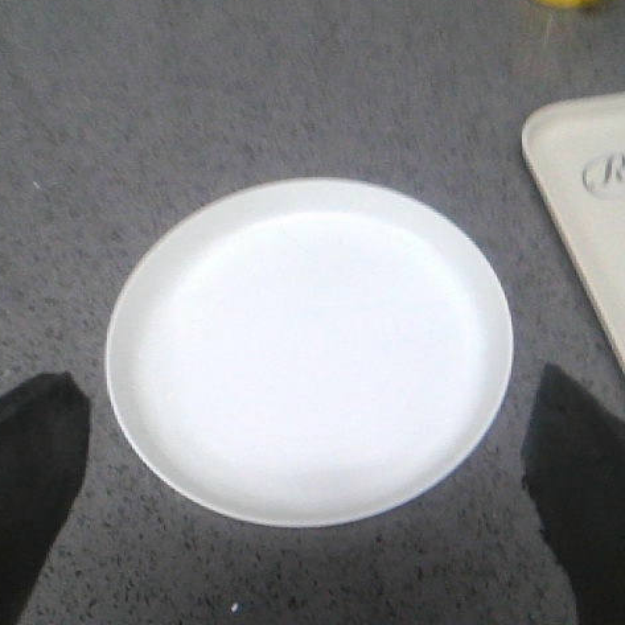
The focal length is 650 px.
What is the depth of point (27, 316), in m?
0.344
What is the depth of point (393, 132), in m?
0.409
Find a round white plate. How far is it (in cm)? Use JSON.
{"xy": [309, 353], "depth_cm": 31.7}
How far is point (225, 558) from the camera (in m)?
0.263
